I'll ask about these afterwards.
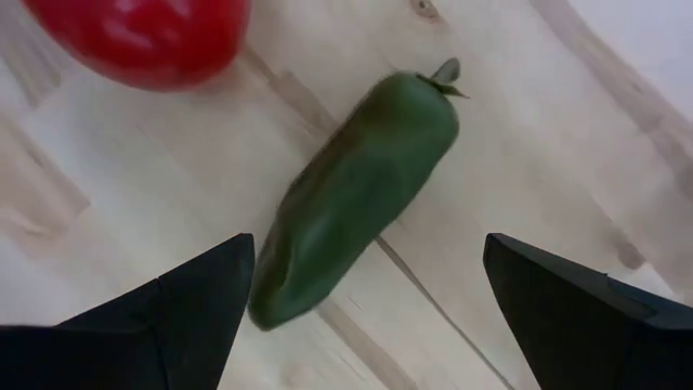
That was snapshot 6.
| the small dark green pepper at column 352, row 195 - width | 4.1 cm |
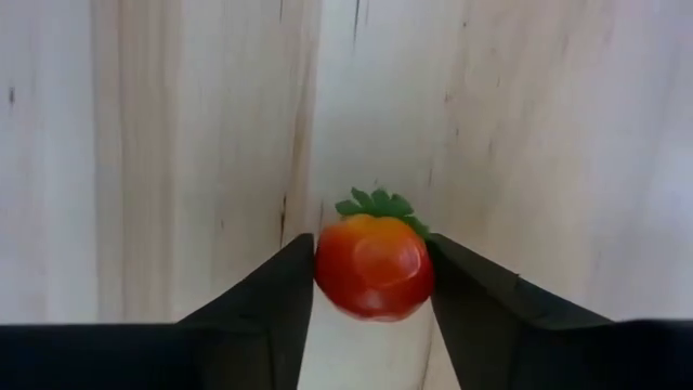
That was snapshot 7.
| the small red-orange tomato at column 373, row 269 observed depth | 8.6 cm |
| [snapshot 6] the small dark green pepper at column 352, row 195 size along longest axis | 13.7 cm |
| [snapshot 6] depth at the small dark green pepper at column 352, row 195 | 12.5 cm |
